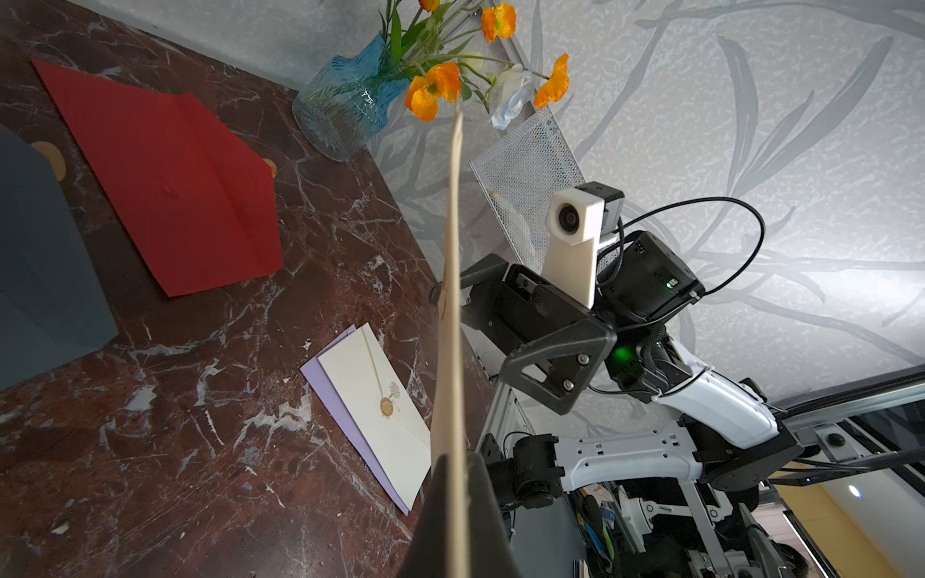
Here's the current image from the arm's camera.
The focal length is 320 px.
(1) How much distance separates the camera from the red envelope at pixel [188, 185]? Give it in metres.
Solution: 0.350
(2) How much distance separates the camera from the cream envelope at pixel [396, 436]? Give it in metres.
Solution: 0.453
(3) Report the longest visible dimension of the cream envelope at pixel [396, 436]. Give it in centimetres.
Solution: 21.9
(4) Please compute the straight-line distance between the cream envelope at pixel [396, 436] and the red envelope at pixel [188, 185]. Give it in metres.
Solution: 0.376
